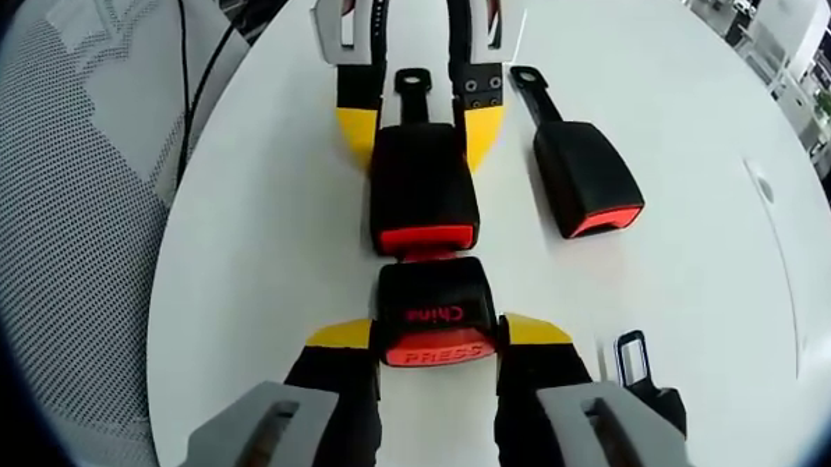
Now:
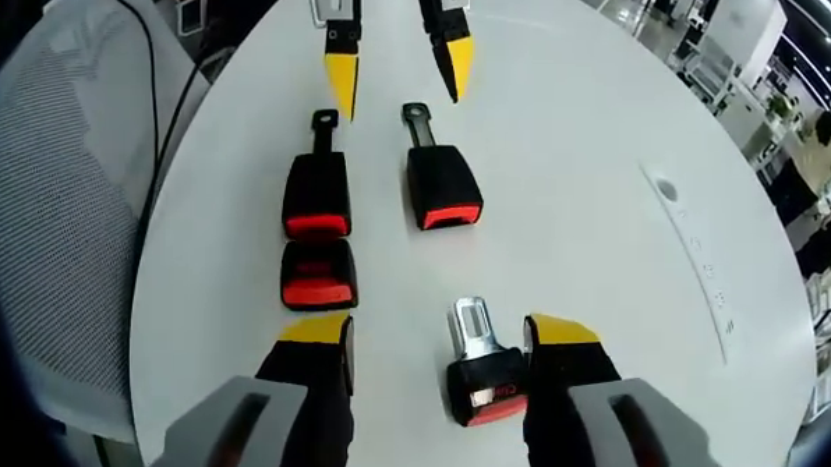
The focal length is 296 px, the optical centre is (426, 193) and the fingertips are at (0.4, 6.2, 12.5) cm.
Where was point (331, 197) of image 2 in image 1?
[447, 195]
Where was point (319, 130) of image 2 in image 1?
[407, 94]
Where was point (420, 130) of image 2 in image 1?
[539, 100]
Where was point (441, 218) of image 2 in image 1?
[598, 223]
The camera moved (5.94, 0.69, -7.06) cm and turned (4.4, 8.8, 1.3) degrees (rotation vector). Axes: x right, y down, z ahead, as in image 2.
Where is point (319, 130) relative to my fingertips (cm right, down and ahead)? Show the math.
Same point in image 1: (407, 94)
Lens distortion: too large to triangulate
Estimated depth: about 27.0 cm
Right of the camera: about -10.3 cm
Down from the camera: about -6.2 cm
From the fingertips = (right, down, depth) - fingertips = (-10.3, -6.2, 27.0) - (0.4, 6.2, 12.5) = (-10.7, -12.4, 14.5) cm
If I closed now, would that point be between the fingertips? no
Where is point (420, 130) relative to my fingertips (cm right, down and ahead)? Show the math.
Same point in image 1: (539, 100)
Lens distortion: too large to triangulate
Estimated depth: about 28.9 cm
Right of the camera = (x - centre x) * depth / focal length = (420 - 426) * 28.9 / 296 = -0.6 cm
Down from the camera = (y - centre y) * depth / focal length = (130 - 193) * 28.9 / 296 = -6.2 cm
From the fingertips = (right, down, depth) - fingertips = (-0.6, -6.2, 28.9) - (0.4, 6.2, 12.5) = (-1.0, -12.4, 16.4) cm
If I closed now, would that point be between the fingertips? no
